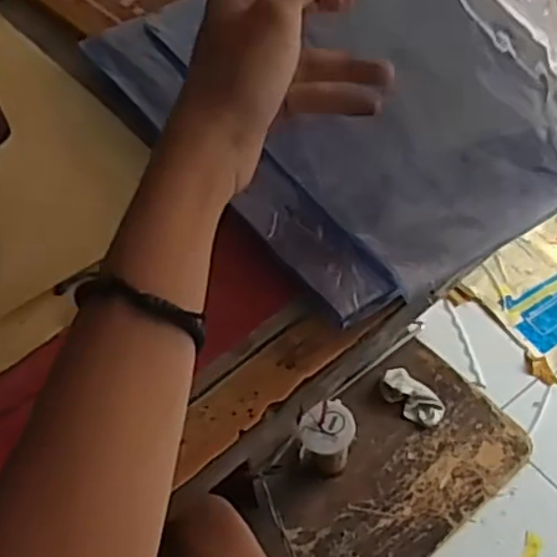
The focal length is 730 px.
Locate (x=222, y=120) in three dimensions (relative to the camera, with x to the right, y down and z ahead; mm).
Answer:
(-24, -69, 335)

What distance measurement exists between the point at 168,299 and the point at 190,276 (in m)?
0.019

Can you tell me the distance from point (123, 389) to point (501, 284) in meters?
1.278

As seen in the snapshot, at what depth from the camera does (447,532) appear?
1.172m

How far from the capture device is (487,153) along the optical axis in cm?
45.3

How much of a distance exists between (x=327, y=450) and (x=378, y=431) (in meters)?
0.171

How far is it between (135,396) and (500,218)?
0.807 feet

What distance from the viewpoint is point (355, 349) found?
415 mm

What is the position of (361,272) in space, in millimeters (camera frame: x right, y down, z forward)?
(48, -2, 408)

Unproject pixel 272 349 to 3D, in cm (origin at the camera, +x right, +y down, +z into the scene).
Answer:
(-0.3, 4.2, 41.3)

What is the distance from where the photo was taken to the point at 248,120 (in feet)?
1.140

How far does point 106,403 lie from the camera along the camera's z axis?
28.2 cm

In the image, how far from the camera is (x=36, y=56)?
56.1 centimetres

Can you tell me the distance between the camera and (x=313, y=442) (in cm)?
115.2

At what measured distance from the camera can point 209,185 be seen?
1.095ft

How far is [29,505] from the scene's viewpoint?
26.2cm
